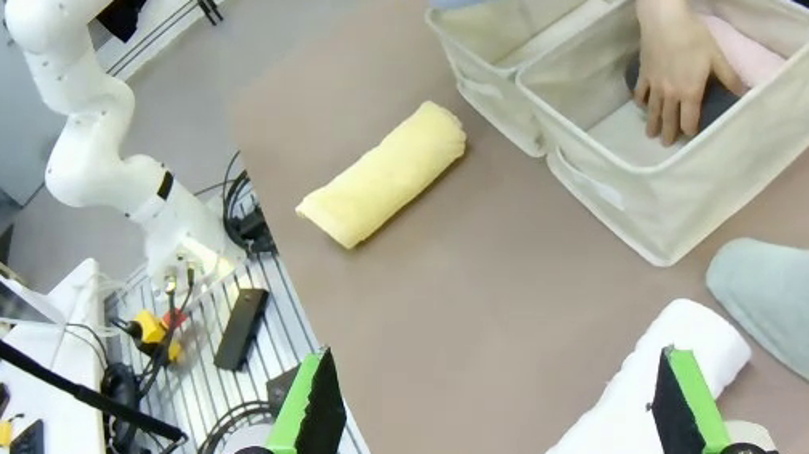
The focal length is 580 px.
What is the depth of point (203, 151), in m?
2.738
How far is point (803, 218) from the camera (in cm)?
54.4
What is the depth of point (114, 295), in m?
1.102
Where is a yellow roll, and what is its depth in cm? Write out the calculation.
Location: (368, 193)
Endpoints: (322, 228), (458, 121)
Span in the image = √((458 − 322)² + (228 − 121)²) = 173 px
Actual span ≈ 21.7 cm
Distance from the camera = focal length × actual span ÷ span in the image = 580 × 21.7 ÷ 173 = 72.8 cm
